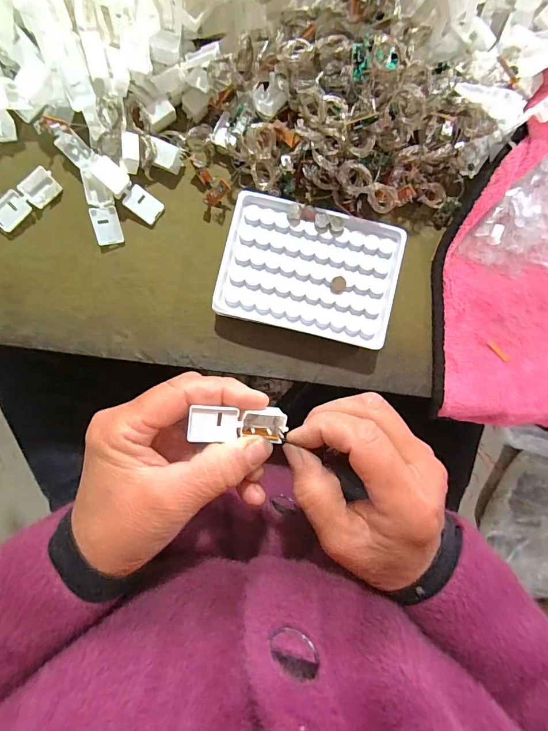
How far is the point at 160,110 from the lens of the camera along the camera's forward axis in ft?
0.941

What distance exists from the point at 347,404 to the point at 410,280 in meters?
0.149

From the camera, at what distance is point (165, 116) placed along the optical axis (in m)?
0.290

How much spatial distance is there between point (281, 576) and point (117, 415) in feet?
0.459

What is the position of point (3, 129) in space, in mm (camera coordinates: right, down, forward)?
(-206, -180, 286)

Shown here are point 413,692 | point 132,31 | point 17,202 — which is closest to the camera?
point 413,692

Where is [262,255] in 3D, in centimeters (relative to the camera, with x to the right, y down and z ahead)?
(-0.9, -8.3, 28.3)

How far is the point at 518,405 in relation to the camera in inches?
11.86

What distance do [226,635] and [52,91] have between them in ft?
1.252

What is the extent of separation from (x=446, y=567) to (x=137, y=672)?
6.90 inches

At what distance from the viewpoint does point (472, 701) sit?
0.201 metres

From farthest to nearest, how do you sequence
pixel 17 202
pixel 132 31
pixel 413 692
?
pixel 17 202 > pixel 132 31 > pixel 413 692

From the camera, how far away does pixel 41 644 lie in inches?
7.64

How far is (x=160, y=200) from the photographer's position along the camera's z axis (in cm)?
30.0

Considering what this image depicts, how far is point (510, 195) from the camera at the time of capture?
0.298 meters

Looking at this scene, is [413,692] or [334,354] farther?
[334,354]

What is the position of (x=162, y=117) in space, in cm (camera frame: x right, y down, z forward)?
(-8.6, -19.0, 28.8)

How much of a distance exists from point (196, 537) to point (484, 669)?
0.216m

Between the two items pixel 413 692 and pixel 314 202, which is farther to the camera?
pixel 314 202

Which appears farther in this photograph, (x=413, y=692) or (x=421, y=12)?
(x=421, y=12)

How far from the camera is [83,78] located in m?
0.265

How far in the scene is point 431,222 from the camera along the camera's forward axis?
12.06 inches

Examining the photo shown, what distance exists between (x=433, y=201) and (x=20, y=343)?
34.2cm
